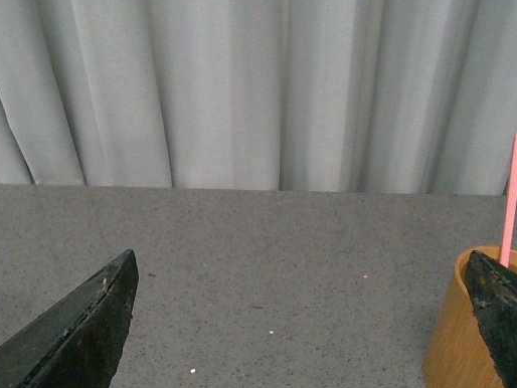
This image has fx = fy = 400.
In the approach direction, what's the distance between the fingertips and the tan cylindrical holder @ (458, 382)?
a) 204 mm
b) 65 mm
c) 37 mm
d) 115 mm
d)
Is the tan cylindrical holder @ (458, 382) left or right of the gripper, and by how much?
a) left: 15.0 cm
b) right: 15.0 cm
b)
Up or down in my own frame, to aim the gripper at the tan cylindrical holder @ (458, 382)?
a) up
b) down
b)
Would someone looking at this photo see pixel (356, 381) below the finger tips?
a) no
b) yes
b)
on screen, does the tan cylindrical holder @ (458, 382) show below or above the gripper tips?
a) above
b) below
b)
